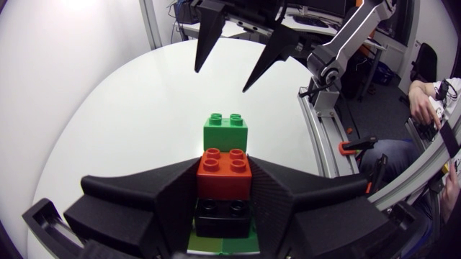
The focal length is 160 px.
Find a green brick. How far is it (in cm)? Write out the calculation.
Location: (225, 132)
Edge pixels: (203, 132), (247, 132)
Size in the image = 247 - 203 = 44 px
Physical size ≈ 3.2 cm
Distance from the camera = focal length * physical size / size in the image = 160 * 3.2 / 44 = 11.6 cm
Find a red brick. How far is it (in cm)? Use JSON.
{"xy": [224, 163], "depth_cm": 9.9}
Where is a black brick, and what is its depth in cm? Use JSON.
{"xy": [224, 215], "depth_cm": 7.7}
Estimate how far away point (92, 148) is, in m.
0.367
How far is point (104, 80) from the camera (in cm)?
65.2
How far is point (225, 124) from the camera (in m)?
0.122
